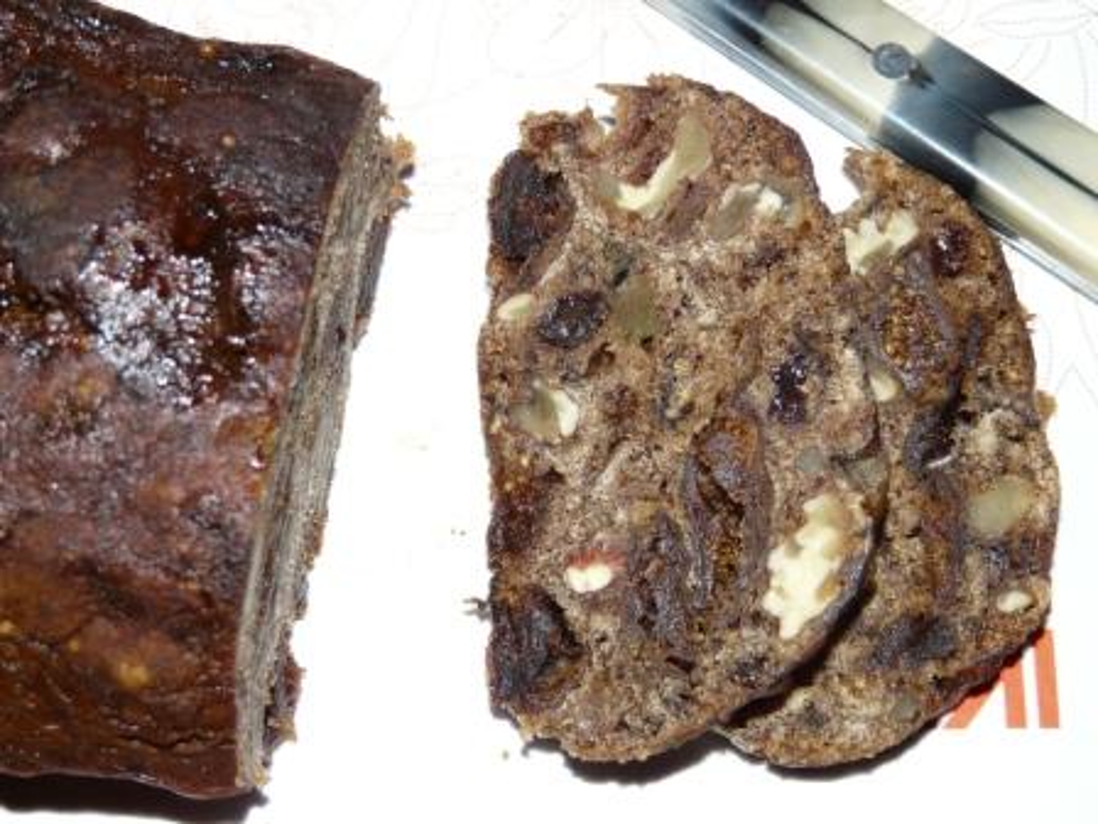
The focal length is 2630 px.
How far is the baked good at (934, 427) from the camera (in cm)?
46.5
